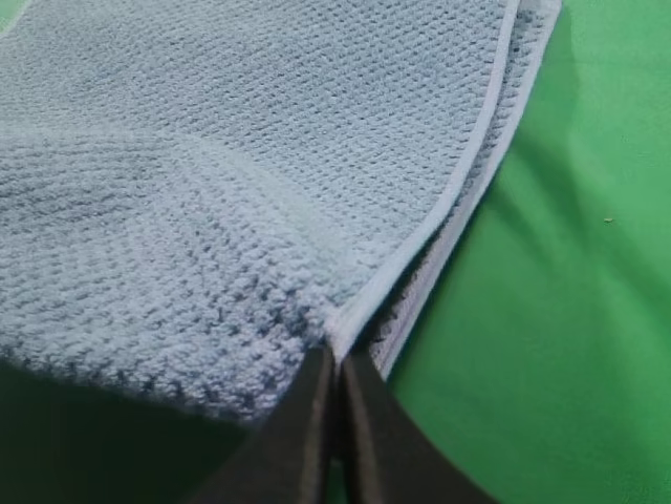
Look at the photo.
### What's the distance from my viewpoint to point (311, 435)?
84 mm

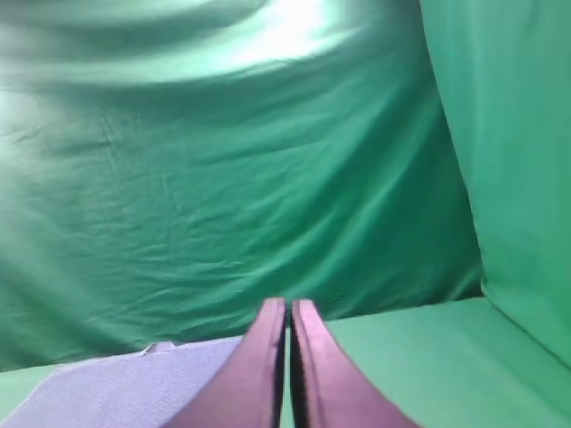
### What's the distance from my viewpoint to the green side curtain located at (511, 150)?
533 mm

